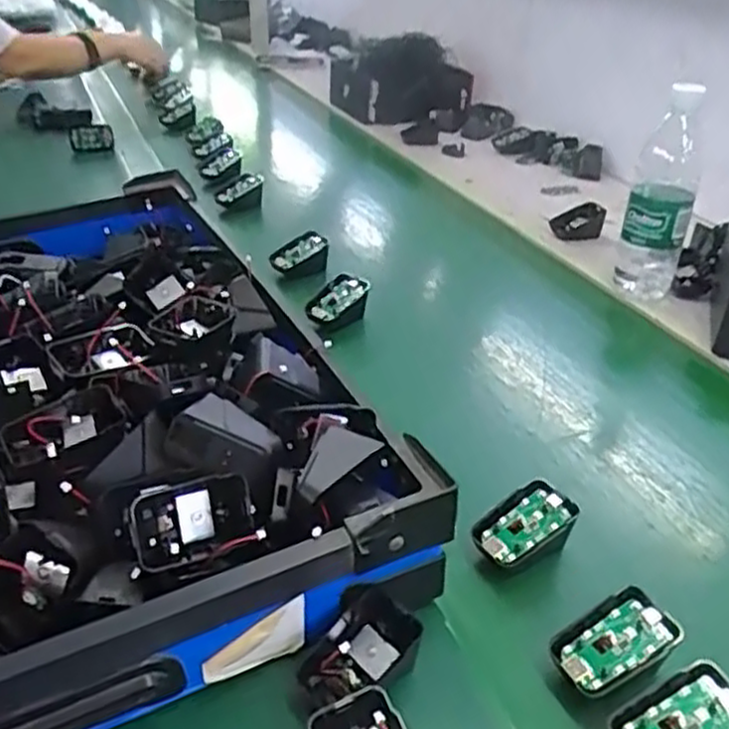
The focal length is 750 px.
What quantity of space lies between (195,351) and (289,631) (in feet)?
0.706

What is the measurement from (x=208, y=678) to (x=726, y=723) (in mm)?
277

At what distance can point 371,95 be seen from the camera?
1497mm

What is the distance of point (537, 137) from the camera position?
1.364m

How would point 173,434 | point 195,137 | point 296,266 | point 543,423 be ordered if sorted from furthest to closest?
point 195,137
point 296,266
point 543,423
point 173,434

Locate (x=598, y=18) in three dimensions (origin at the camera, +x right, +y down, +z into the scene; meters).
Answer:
(0.364, -0.539, 1.169)

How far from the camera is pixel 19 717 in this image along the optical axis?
14.33 inches

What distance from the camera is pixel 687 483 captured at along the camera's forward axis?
592 mm

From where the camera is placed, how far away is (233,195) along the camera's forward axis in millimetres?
1064

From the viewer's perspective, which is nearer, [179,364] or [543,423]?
[179,364]

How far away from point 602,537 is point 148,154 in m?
1.061

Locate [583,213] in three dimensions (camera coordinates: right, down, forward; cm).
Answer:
(29.4, -20.3, 100.7)

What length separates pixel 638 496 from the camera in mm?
583

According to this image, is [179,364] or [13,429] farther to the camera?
[179,364]

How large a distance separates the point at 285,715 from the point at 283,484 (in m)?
0.129

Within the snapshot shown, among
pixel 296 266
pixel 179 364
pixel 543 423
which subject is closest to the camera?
pixel 179 364

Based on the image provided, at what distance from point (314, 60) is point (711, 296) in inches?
63.02

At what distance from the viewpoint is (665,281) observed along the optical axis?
33.70 inches

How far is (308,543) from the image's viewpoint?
16.26 inches

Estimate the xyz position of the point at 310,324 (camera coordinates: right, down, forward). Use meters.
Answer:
(-0.057, -0.042, 0.786)

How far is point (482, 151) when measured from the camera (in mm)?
1393

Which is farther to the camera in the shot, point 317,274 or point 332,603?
point 317,274

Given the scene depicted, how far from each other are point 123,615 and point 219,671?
0.075m
